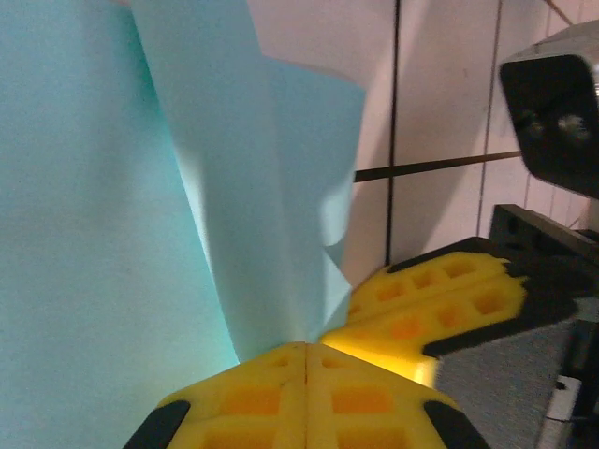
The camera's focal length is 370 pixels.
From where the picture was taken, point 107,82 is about 6.7 cm away.
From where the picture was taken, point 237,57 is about 7.9 cm away.
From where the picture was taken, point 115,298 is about 7.4 cm away.
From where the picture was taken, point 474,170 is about 20.1 cm away.
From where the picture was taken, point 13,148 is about 5.9 cm away.
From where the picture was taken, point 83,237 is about 6.8 cm away.
